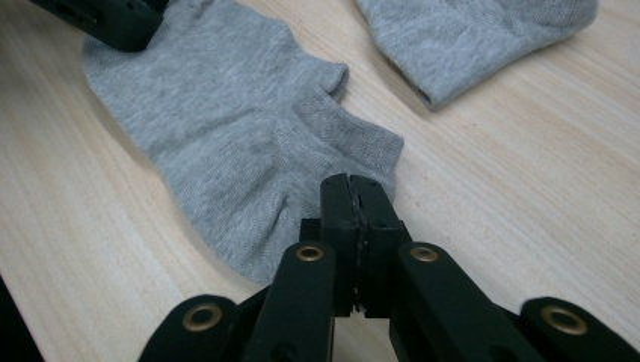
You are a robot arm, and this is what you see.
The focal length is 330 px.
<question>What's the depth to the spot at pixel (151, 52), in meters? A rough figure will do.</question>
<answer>0.14 m</answer>
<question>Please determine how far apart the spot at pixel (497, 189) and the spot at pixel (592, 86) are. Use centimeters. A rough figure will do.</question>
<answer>6 cm</answer>
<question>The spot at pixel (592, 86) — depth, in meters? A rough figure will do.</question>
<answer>0.13 m</answer>
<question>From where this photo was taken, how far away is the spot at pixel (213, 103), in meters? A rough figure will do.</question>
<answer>0.12 m</answer>
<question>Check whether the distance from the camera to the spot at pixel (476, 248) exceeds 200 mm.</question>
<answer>nope</answer>
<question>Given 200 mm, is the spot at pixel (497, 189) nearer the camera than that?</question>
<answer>yep</answer>
